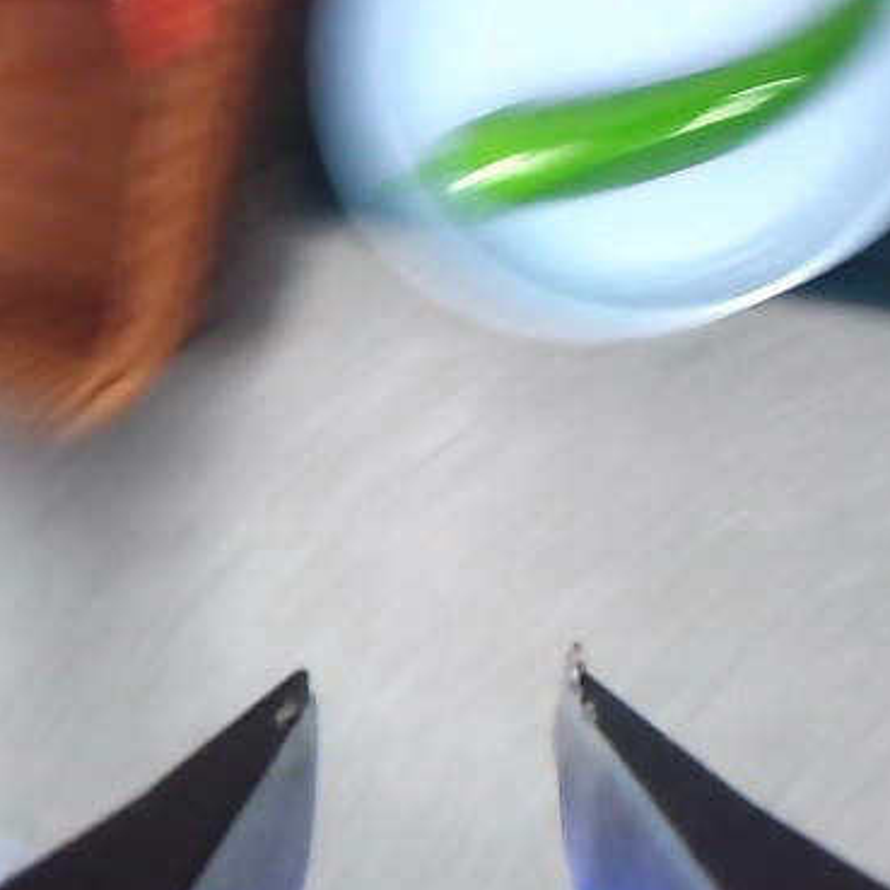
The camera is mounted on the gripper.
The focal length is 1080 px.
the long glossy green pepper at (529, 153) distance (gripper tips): 25.3cm.
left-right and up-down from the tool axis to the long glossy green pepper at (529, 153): Right 2.8cm, then up 4.7cm.
